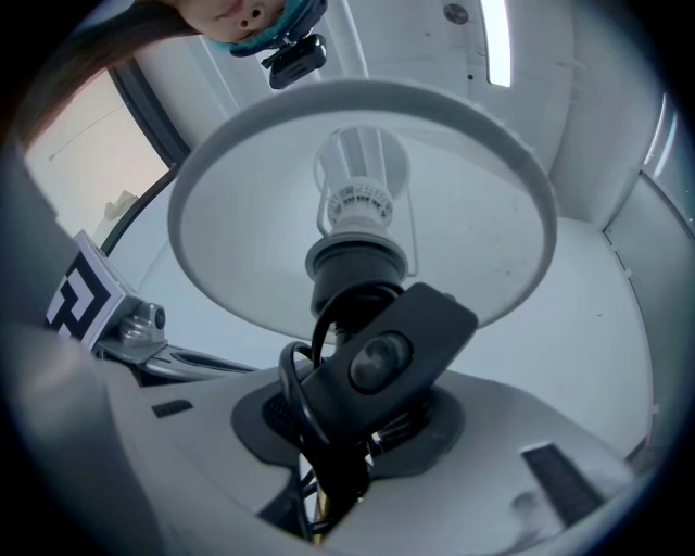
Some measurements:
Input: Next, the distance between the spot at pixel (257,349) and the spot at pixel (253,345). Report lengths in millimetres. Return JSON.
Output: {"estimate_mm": 25}
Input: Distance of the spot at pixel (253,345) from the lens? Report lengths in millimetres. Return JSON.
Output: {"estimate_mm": 627}
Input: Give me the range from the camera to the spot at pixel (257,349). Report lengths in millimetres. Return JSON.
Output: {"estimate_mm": 637}
